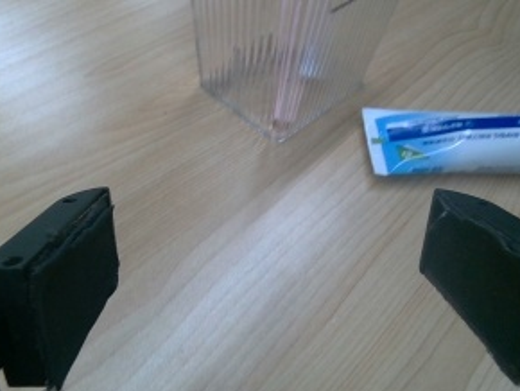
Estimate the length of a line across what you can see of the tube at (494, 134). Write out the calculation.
Actual size ≈ 3.7 cm
Edges: (494, 113), (494, 173)
Size in the image = 173 - 113 = 60 px
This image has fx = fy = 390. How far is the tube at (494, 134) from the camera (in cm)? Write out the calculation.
Distance = focal length * actual size / size in the image = 390 * 3.7 / 60 = 24.1 cm
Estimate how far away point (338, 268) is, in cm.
20.9
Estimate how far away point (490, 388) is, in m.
0.179
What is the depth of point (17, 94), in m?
0.267
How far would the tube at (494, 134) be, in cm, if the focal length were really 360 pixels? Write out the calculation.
Distance = focal length * actual size / size in the image = 360 * 3.7 / 60 = 22.2 cm
